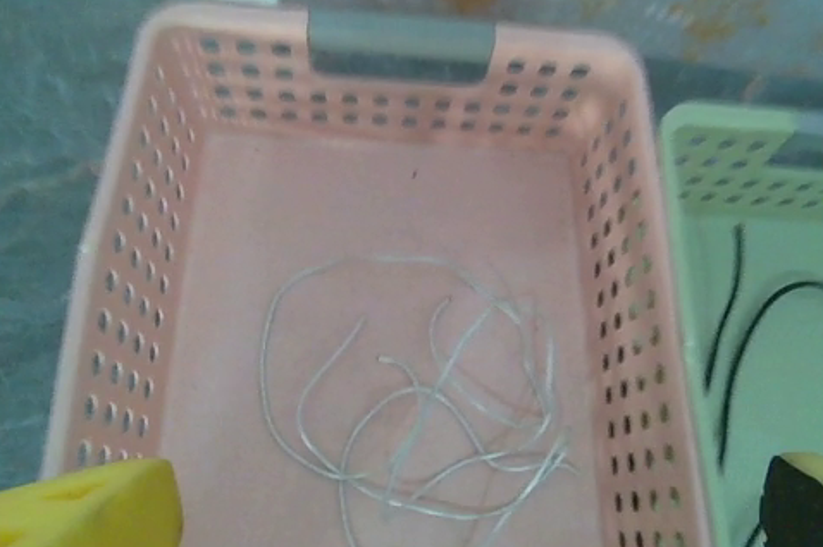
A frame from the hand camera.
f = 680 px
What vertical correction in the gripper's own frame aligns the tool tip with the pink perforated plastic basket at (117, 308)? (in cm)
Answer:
down 5.5
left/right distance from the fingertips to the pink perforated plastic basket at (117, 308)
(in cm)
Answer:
left 12.4
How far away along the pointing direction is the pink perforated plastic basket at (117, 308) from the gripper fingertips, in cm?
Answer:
13.6
